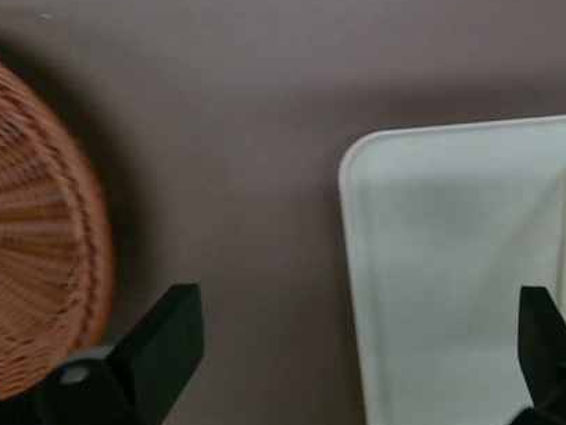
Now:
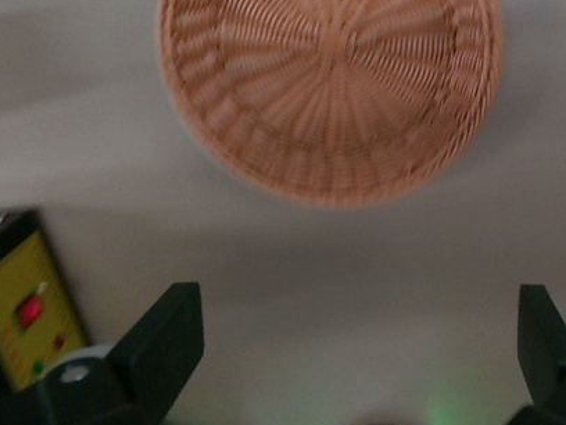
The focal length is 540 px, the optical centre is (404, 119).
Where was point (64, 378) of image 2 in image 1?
on the gripper
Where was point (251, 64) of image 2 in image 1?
out of view
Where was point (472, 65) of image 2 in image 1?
[83, 276]
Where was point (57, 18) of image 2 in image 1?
out of view
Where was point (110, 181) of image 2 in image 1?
out of view
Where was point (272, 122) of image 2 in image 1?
out of view
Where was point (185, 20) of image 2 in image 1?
out of view
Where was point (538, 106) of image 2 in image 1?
[217, 319]
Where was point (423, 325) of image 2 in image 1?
out of view
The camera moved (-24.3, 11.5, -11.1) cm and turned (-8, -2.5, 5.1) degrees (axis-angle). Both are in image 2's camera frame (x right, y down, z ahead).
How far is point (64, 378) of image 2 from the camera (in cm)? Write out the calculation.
Match in image 1: it moves with the camera, so can't triangulate
Estimated depth ≈ 10.2 cm
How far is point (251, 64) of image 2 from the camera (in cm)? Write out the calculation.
Match in image 1: out of view, so can't triangulate
Estimated depth ≈ 50.2 cm
